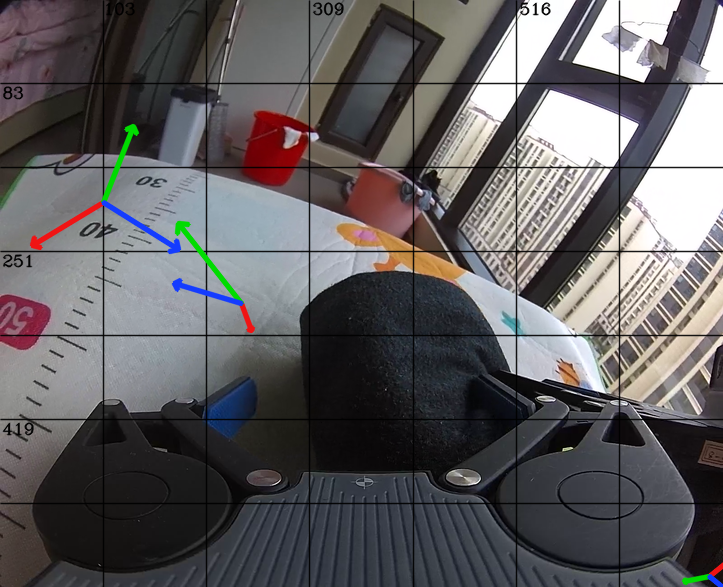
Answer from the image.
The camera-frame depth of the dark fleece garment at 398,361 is 129 mm.
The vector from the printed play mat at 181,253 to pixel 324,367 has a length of 152 mm.
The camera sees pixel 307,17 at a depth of 1361 mm.
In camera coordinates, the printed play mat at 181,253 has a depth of 216 mm.
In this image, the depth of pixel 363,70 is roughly 1670 mm.
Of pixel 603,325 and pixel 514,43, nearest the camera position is pixel 603,325.
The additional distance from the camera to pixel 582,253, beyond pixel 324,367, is 769 mm.
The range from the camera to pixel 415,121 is 1908 mm.
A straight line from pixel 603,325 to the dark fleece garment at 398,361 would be 1032 mm long.
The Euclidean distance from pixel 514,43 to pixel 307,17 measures 1243 mm.
